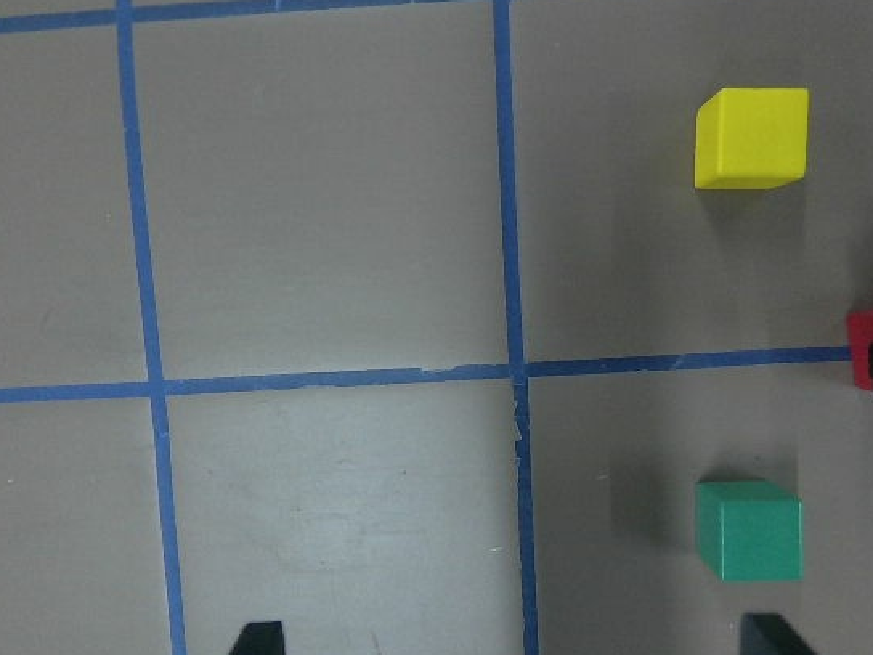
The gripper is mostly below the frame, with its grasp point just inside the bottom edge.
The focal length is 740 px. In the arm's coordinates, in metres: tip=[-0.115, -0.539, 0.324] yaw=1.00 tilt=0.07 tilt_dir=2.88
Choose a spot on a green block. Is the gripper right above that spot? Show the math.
Green block: pixel (750, 533)
Spot straight below the gripper: (482, 430)
Error right in the image ≈ 0.156 m
Error up in the image ≈ -0.057 m
Image right, in the arm's axes = (cos(yaw), sin(yaw)) = (cos(1.00), sin(1.00)) = (0.540, 0.841)
Image up, in the arm's axes = (-sin(yaw), cos(yaw)) = (-0.841, 0.540)
Move = error right × image right + error up × image up = 0.156 × (0.540, 0.841) + (-0.057) × (-0.841, 0.540) = (0.132, 0.100) m
Goal = tip + move = (-0.115, -0.539) + (0.132, 0.100) = (0.017, -0.439) m
Length of the move = √(0.132² + 0.100²) = 0.166 m
Lined up (within 0.02 m)? 0.166 ≥ 0.02, so no
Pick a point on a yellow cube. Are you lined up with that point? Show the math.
Yellow cube: pixel (753, 130)
Spot straight below the gripper: (482, 430)
Error right in the image ≈ 0.156 m
Error up in the image ≈ 0.176 m
Image right, in the arm's axes = (cos(yaw), sin(yaw)) = (cos(1.00), sin(1.00)) = (0.540, 0.841)
Image up, in the arm's axes = (-sin(yaw), cos(yaw)) = (-0.841, 0.540)
Move = error right × image right + error up × image up = 0.156 × (0.540, 0.841) + 0.176 × (-0.841, 0.540) = (-0.064, 0.226) m
Goal = tip + move = (-0.115, -0.539) + (-0.064, 0.226) = (-0.179, -0.313) m
Length of the move = √((-0.064)² + 0.226²) = 0.235 m
Lined up (within 0.02 m)? 0.235 ≥ 0.02, so no
